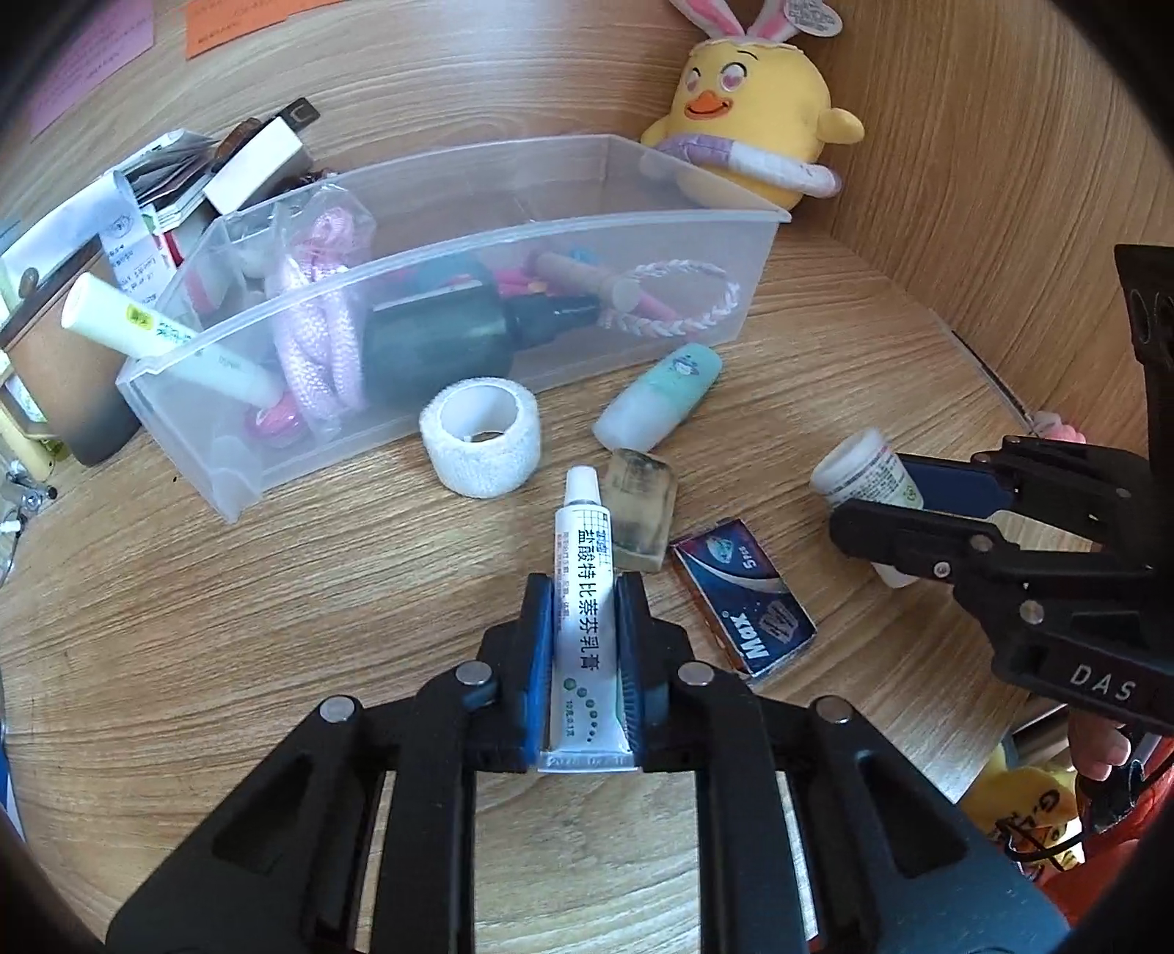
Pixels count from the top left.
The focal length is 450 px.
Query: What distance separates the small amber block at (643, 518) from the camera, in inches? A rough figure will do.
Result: Approximately 5 in.
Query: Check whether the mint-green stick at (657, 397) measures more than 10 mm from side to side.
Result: yes
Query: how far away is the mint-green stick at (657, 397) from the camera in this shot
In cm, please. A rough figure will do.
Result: 17 cm, roughly.
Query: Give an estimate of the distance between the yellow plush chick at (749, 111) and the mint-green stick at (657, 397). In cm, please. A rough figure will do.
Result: Somewhere around 27 cm.
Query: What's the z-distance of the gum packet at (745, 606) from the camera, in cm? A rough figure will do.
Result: The gum packet at (745, 606) sits about 12 cm away.
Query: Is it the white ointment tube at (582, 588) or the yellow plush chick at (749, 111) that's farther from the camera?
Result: That's the yellow plush chick.
